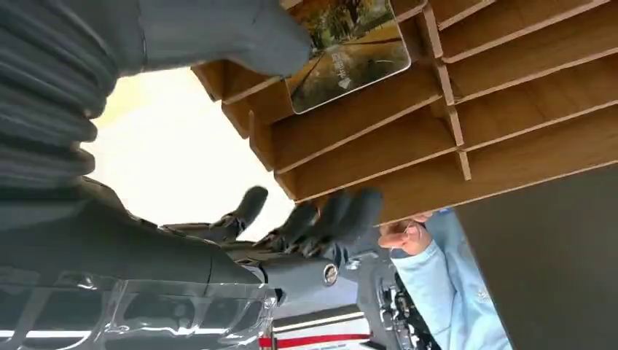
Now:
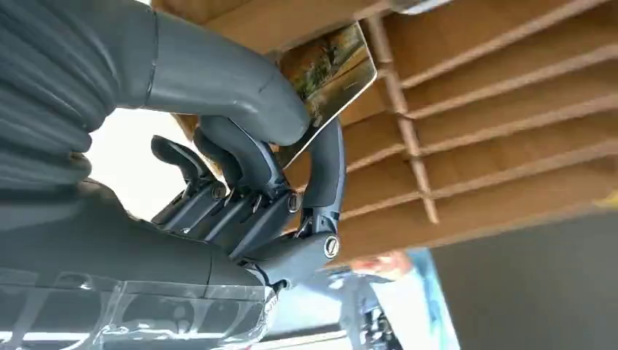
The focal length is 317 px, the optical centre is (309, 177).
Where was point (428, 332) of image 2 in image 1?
[449, 305]
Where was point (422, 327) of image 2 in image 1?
[443, 301]
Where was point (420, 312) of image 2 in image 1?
[441, 286]
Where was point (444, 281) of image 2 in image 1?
[475, 244]
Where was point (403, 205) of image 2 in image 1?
[435, 160]
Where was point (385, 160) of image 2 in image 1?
[415, 116]
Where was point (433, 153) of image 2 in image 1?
[468, 101]
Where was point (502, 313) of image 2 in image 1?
[538, 273]
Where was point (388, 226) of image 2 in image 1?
[419, 185]
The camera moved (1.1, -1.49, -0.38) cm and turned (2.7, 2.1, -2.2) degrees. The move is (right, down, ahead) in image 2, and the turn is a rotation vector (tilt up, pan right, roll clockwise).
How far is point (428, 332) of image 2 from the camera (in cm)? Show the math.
Match in image 1: (449, 305)
Lens distortion: small
With the camera's turn undone = (449, 305) rotated by (-2.7, -2.1, 2.2) degrees = (433, 326)
Shift in y = 326 - 332 = -6 px, too small to triangulate
Depth by eye ≈ 74.4 cm
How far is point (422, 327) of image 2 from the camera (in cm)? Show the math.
Match in image 1: (443, 301)
Lens distortion: small
With the camera's turn undone = (443, 301) rotated by (-2.7, -2.1, 2.2) degrees = (427, 322)
Shift in x = 427 - 422 = 5 px, too small to triangulate
Depth by eye ≈ 74.8 cm
